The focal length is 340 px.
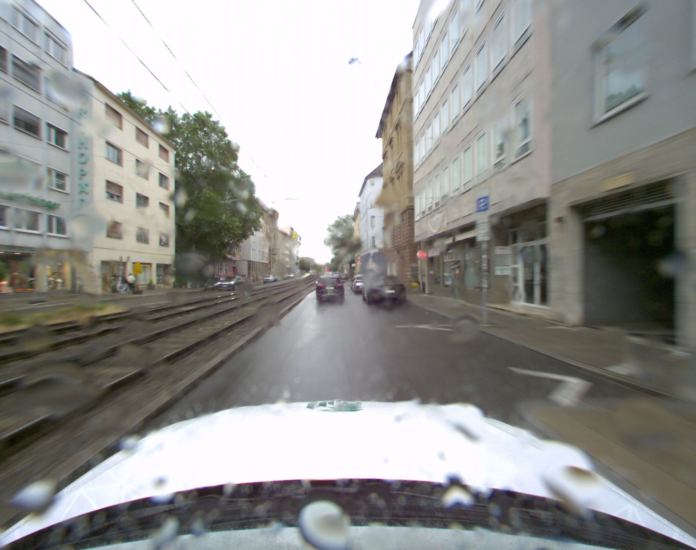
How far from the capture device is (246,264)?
2702 inches

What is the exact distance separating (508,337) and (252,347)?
5.61 m

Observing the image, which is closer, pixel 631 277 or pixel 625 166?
pixel 625 166

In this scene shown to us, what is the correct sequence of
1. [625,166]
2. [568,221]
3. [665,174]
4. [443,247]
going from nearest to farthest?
[665,174] → [625,166] → [568,221] → [443,247]

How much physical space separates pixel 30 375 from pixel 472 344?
7672 mm

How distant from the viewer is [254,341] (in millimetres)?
7901

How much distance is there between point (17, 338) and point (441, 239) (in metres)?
17.6

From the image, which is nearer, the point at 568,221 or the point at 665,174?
the point at 665,174

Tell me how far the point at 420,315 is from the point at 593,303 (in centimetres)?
482

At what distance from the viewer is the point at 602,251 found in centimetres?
951

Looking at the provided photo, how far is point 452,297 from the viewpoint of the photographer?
16.9 metres

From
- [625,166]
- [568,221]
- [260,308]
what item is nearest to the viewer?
[625,166]

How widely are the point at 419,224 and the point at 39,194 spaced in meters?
26.0

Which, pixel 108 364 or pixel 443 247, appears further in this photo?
pixel 443 247

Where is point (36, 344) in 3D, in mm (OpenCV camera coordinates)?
(-7328, 1608, 7516)

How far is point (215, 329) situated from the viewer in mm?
9624

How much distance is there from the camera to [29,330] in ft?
28.3

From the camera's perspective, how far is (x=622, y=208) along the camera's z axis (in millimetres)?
9532

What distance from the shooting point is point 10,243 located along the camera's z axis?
1993 centimetres

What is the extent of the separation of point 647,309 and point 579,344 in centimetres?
458

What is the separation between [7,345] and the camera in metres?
7.24

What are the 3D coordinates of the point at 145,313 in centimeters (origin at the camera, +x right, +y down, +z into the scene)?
(-800, 151, 1280)

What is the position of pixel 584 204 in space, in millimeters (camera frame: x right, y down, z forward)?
(5904, -1736, 8796)
